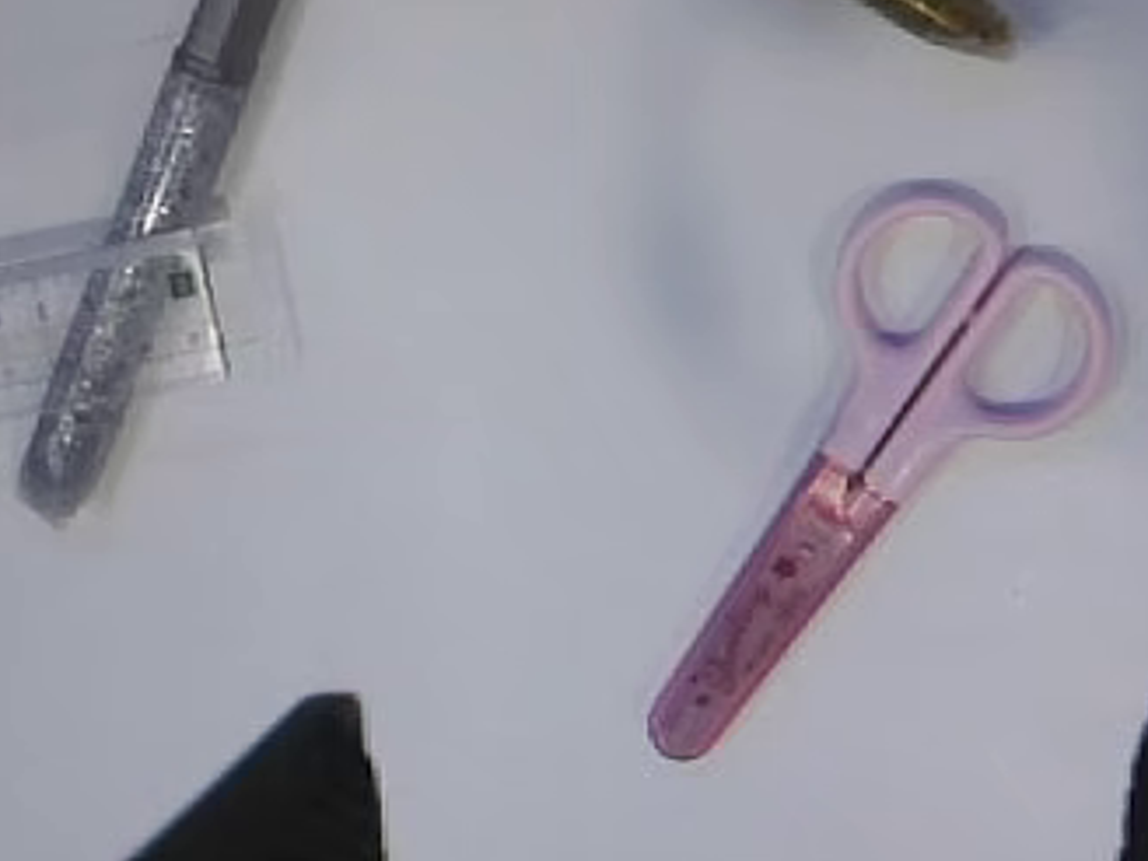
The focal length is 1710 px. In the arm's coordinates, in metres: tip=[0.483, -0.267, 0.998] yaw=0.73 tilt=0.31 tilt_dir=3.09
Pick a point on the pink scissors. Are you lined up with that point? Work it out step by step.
Pink scissors: at (876, 463)
Where the gripper would land: (964, 287)
Offset right in the picture ≈ -0.016 m
Offset up in the picture ≈ -0.033 m
Picture right, in the arm's axes = (cos(yaw), sin(yaw)) = (cos(0.73), sin(0.73)) = (0.745, 0.667)
Picture up, in the arm's axes = (-sin(yaw), cos(yaw)) = (-0.667, 0.745)
Move = offset right * picture right + offset up * picture up = -0.016 * (0.745, 0.667) + (-0.033) * (-0.667, 0.745) = (0.010, -0.035) m
Goal = tip + move = (0.483, -0.267) + (0.010, -0.035) = (0.493, -0.302) m
Distance to move = sqrt(0.010^2 + (-0.035)^2) = 0.036 m
Lined up (within 0.02 m)? 0.036 >= 0.02, so no
